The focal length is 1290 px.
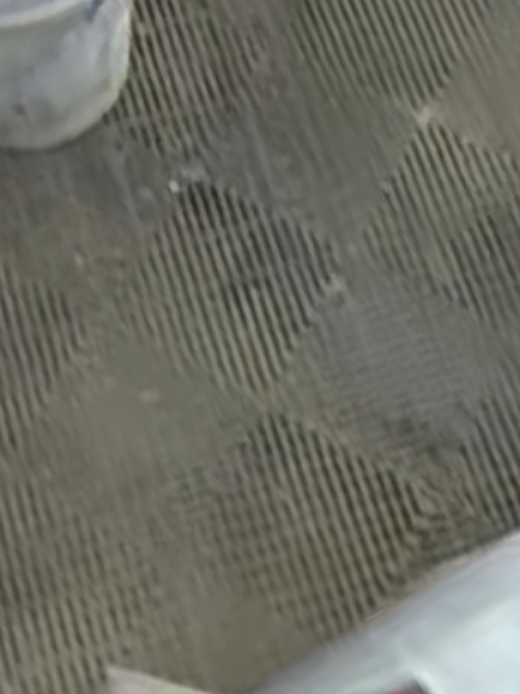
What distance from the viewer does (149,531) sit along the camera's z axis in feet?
4.367

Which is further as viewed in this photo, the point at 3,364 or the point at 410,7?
the point at 410,7

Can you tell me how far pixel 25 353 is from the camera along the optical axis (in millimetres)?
1368

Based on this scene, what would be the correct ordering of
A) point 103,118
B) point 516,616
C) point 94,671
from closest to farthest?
point 516,616 < point 94,671 < point 103,118

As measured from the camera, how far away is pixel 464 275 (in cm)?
146.0

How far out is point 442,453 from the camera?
1381mm

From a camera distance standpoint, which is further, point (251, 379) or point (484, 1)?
point (484, 1)

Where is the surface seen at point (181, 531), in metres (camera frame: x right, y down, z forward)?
(-0.082, 0.191, 1.334)

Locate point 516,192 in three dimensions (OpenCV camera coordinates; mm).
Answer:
(289, -176, 1493)

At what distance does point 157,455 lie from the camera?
134.6 centimetres

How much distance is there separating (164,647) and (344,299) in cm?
42.6

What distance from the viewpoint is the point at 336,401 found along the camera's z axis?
1.405 meters

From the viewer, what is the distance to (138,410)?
1.359 meters

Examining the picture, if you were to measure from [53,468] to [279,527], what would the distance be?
0.796ft

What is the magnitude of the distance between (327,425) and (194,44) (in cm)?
45.8

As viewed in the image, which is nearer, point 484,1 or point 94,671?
point 94,671

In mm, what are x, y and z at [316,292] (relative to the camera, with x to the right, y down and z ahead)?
(62, -61, 1439)

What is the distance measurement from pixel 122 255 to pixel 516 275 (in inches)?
17.22

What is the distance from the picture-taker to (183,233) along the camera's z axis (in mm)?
1429

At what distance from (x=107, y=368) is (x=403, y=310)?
1.094ft

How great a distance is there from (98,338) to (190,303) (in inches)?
4.28

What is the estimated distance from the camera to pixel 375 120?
1.500 m

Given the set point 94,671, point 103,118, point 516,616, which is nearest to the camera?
point 516,616
